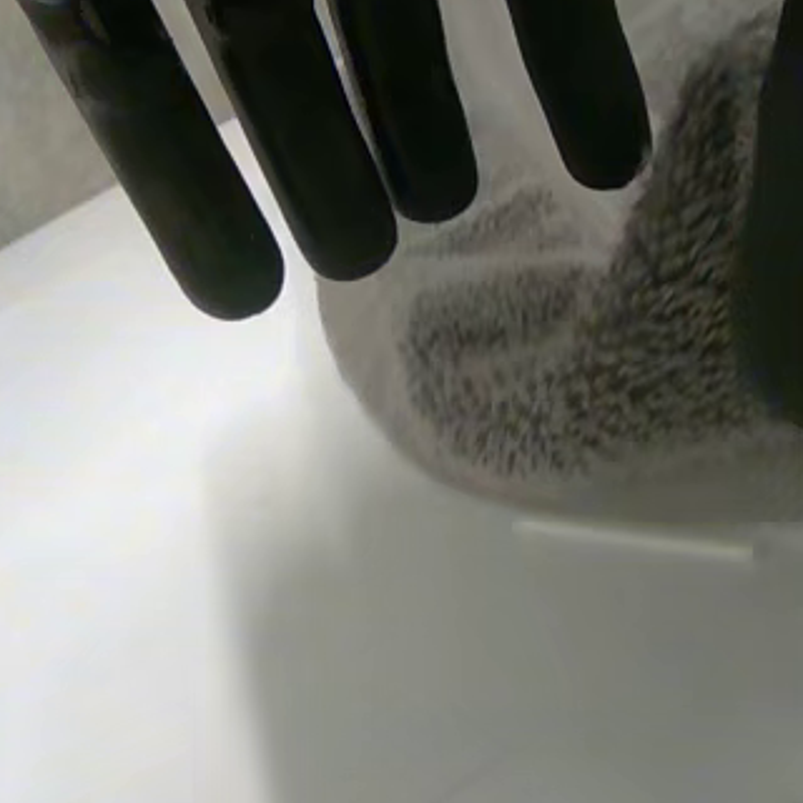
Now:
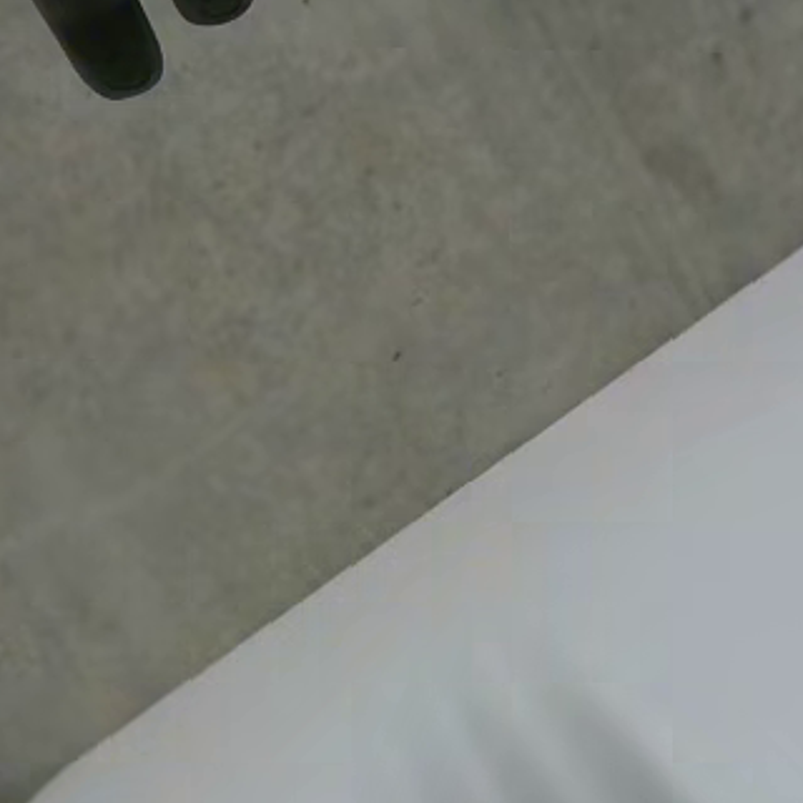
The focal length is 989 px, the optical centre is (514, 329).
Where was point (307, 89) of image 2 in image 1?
out of view
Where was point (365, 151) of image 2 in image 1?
out of view
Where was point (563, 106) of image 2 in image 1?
out of view
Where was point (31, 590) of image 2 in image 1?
out of view
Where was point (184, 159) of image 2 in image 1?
out of view
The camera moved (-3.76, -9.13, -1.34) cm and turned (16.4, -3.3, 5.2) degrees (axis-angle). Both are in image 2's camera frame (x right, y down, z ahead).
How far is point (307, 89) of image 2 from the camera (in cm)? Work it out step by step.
Match in image 1: out of view, so can't triangulate
Depth by eye ≈ 62.1 cm
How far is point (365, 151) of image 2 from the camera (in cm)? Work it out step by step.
Match in image 1: out of view, so can't triangulate
Depth by eye ≈ 63.5 cm
